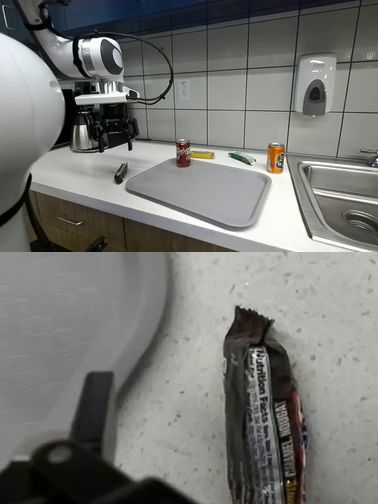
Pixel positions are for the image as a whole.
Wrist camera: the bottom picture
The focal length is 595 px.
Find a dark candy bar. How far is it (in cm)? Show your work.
Pixel: (263, 421)
Endpoints: (224, 417), (302, 415)
Apparent size = √((302 − 224)² + (417 − 415)²) = 78 px
Actual size ≈ 3.4 cm
Depth = focal length × actual size ÷ apparent size = 595 × 3.4 ÷ 78 = 25.9 cm
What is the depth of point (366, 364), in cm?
27.3
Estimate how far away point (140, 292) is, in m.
0.255
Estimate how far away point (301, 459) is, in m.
0.262
